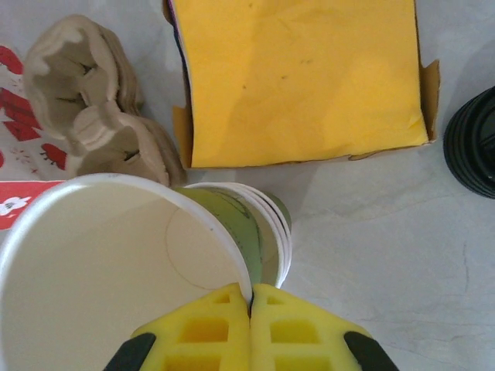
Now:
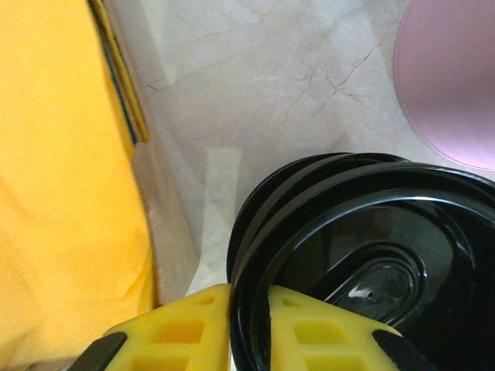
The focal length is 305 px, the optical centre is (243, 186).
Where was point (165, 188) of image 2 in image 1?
[425, 92]
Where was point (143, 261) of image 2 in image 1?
[419, 115]
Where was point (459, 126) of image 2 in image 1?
out of view
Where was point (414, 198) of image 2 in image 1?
out of view
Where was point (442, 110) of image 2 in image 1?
out of view
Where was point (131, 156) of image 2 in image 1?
[418, 70]
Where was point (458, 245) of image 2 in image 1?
out of view
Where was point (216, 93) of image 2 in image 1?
[449, 56]
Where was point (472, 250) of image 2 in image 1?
out of view
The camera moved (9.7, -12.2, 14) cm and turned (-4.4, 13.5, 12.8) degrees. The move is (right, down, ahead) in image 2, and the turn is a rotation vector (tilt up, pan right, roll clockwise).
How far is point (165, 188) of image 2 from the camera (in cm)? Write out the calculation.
Match in image 1: (425, 92)
Lens distortion: small
Corrected for the turn = (425, 92) rotated by (4.4, -13.5, -12.8) degrees = (317, 48)
Shift in x = 317 - 165 = 152 px
Pixels from centre = 317 - 243 = 74 px
Depth = (focal length · move right - pixels from centre · move ahead) / shift = (305 · 9.7 - 74 · 14) / 152 = (2958.5 - 1036) / 152 = 1922.5 / 152 = 12.6 cm
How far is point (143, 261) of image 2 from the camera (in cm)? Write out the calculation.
Match in image 1: (419, 115)
Lens distortion: small
Corrected for the turn = (419, 115) rotated by (4.4, -13.5, -12.8) degrees = (316, 70)
Shift in y = 70 - 261 = -191 px
Pixels from centre = 70 - 186 = -116 px
Depth = (focal length · move down - pixels from centre · move ahead) / shift = (305 · (-12.2) - (-116) · 14) / (-191) = (-3721 - (-1624)) / (-191) = -2097 / (-191) = 11.0 cm
